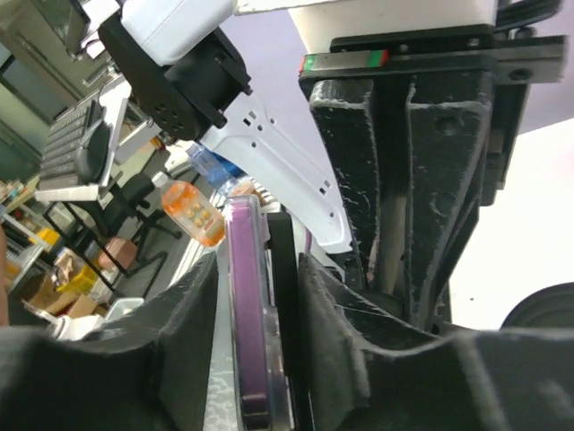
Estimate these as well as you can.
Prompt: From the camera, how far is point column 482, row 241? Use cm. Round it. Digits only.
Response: 52

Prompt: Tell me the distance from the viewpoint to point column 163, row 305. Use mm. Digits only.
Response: 91

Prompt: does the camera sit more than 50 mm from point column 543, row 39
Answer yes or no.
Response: Yes.

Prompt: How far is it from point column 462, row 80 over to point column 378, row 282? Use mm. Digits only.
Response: 85

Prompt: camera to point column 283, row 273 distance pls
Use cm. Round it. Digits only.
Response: 13

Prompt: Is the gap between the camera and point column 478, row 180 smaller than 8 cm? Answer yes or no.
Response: No.

